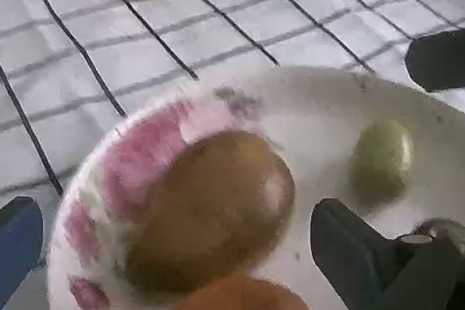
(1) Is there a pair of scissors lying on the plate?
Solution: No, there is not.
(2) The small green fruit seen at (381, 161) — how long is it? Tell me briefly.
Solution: Best guess, 3.7 cm.
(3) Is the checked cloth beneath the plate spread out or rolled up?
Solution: Spread out
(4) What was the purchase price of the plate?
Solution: The price of the plate cannot be determined from the photo.
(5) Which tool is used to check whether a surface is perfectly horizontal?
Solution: A spirit level
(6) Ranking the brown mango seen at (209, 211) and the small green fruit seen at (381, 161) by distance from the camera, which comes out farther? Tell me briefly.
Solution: the small green fruit
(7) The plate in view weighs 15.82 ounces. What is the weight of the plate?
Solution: 15.82 ounces
